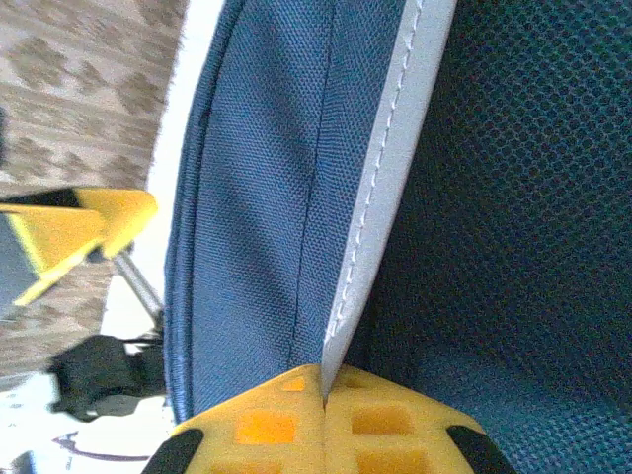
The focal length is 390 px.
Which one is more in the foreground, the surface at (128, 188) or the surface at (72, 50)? surface at (72, 50)
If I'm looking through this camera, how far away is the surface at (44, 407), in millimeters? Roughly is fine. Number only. 390
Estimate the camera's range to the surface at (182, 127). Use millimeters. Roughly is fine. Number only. 563
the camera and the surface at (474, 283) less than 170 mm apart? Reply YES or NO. YES.
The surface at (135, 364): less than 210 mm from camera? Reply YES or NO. NO.
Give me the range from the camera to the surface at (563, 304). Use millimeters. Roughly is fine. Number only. 96
